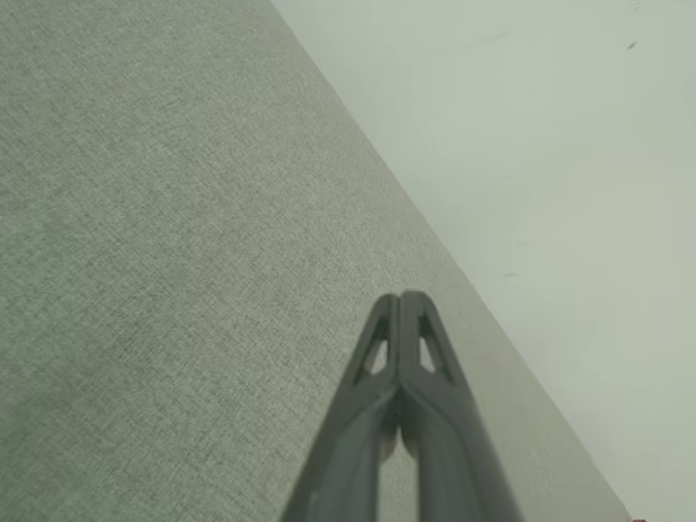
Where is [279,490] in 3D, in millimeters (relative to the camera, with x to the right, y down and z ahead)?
(-29, 95, 207)

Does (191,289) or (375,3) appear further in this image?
(375,3)

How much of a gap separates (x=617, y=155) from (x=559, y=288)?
18.3 cm

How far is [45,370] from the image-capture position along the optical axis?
0.543ft

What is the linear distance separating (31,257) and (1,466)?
0.228ft

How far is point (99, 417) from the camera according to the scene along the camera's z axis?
0.560 ft

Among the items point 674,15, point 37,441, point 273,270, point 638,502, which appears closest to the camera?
point 37,441

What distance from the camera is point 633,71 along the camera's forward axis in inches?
21.02

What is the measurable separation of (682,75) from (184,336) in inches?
22.93

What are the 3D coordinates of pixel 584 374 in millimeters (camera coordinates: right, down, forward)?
(346, 167, 707)

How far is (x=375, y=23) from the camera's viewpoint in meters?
0.561

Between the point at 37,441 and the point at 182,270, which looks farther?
the point at 182,270

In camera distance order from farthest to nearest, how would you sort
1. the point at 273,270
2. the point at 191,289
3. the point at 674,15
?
the point at 674,15 > the point at 273,270 > the point at 191,289

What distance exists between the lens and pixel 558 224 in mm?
618

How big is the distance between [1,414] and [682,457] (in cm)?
91.0

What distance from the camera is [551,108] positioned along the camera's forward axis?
0.565 meters

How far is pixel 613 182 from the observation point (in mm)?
586

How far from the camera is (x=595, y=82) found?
545 millimetres

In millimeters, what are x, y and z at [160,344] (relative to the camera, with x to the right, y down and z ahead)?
(-72, 33, 201)

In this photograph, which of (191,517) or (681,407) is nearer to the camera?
(191,517)

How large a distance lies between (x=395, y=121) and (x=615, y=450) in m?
0.616

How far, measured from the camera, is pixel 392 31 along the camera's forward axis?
56.1cm

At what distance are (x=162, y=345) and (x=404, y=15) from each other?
1.567 feet
